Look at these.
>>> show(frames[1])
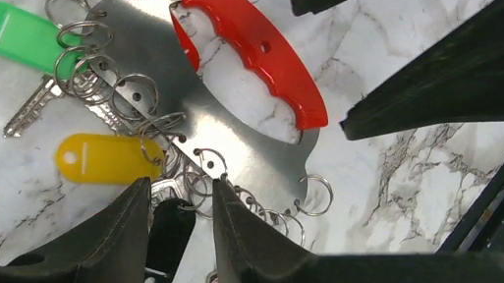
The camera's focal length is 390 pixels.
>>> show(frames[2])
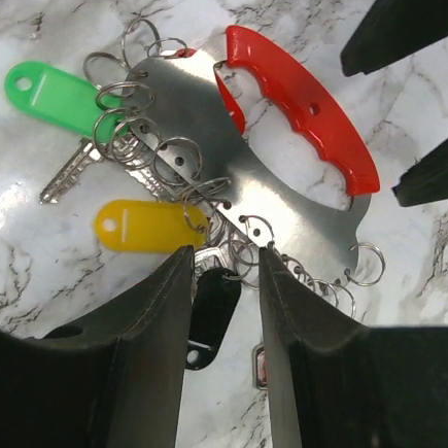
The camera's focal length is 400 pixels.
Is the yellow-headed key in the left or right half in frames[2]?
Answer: Left.
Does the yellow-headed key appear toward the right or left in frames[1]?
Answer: Left.
